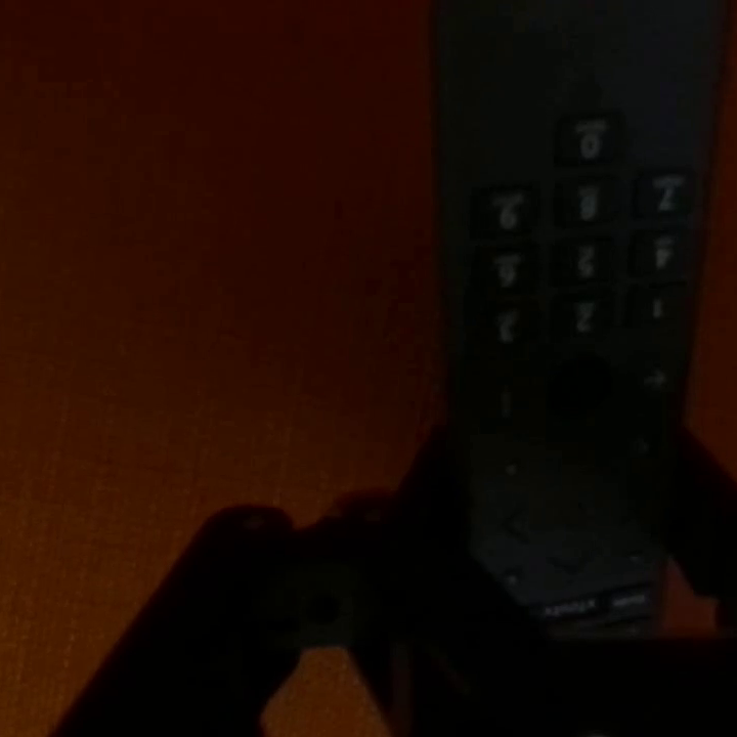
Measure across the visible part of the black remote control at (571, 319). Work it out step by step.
Real span ≈ 4.4 cm
Opposite edges: (444, 319), (692, 319)
Apparent span = 692 − 444 = 248 px
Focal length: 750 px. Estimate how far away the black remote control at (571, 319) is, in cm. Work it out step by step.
Distance from the camera = focal length × real span ÷ apparent span = 750 × 4.4 ÷ 248 = 13.3 cm
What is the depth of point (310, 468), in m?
0.189
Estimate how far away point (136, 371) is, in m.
0.185
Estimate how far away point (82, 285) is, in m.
0.182
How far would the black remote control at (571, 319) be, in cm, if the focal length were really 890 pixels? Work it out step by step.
Distance from the camera = focal length × real span ÷ apparent span = 890 × 4.4 ÷ 248 = 15.8 cm
